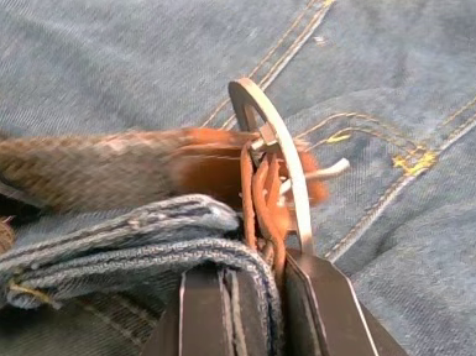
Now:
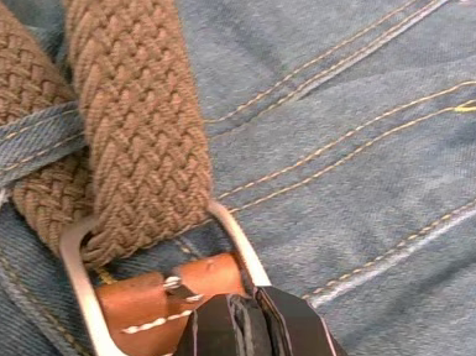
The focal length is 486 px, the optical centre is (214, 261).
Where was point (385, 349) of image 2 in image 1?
out of view
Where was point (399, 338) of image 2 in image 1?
hidden
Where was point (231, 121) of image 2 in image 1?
hidden
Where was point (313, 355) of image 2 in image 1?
on the gripper
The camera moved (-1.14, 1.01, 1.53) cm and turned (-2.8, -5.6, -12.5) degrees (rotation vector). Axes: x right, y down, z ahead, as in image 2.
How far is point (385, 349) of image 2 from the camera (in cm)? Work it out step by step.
In image 1: out of view, so can't triangulate
Estimated depth: about 11.8 cm
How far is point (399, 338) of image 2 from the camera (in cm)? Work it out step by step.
In image 1: hidden, so can't triangulate
Estimated depth: about 12.0 cm
